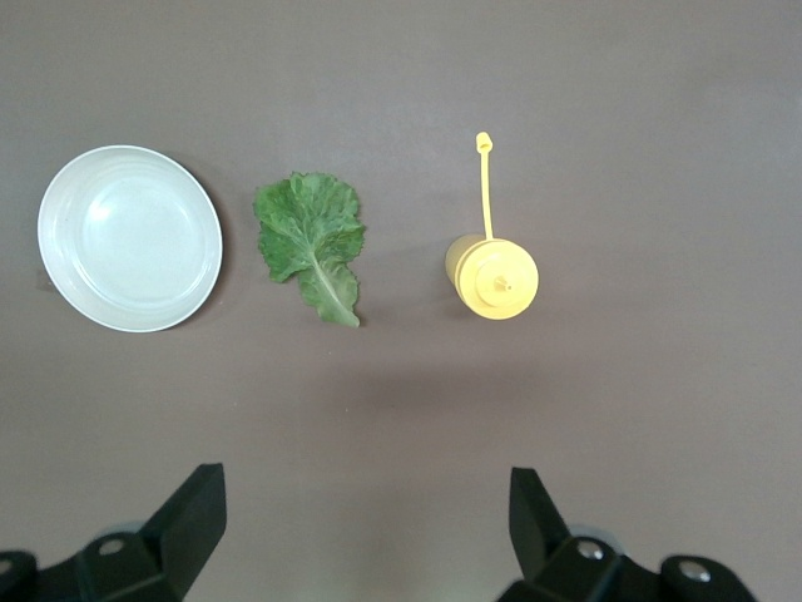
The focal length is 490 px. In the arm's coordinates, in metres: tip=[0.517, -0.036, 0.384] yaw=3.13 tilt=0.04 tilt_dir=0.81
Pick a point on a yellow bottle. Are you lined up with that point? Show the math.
Yellow bottle: pixel (491, 272)
Spot straight below the gripper: (399, 306)
Gap right in the image: about 0.074 m
Gap up in the image: about 0.052 m
Image right, in the arm's axes = (cos(yaw), sin(yaw)) = (cos(3.13), sin(3.13)) = (-1.000, 0.012)
Image up, in the arm's axes = (-sin(yaw), cos(yaw)) = (-0.012, -1.000)
Move = gap right * image right + gap up * image up = 0.074 * (-1.000, 0.012) + 0.052 * (-0.012, -1.000) = (-0.075, -0.051) m
Target = tip + move = (0.517, -0.036) + (-0.075, -0.051) = (0.442, -0.087) m
Distance to move = sqrt((-0.075)^2 + (-0.051)^2) = 0.091 m
Lined up (within 0.02 m)? 0.091 >= 0.02, so no
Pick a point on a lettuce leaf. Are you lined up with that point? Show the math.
Lettuce leaf: pixel (313, 231)
Spot straight below the gripper: (399, 306)
Gap right in the image: about -0.090 m
Gap up in the image: about 0.085 m
Image right, in the arm's axes = (cos(yaw), sin(yaw)) = (cos(3.13), sin(3.13)) = (-1.000, 0.012)
Image up, in the arm's axes = (-sin(yaw), cos(yaw)) = (-0.012, -1.000)
Move = gap right * image right + gap up * image up = -0.090 * (-1.000, 0.012) + 0.085 * (-0.012, -1.000) = (0.089, -0.086) m
Target = tip + move = (0.517, -0.036) + (0.089, -0.086) = (0.606, -0.122) m
Distance to move = sqrt(0.089^2 + (-0.086)^2) = 0.124 m
Lined up (within 0.02 m)? 0.124 >= 0.02, so no
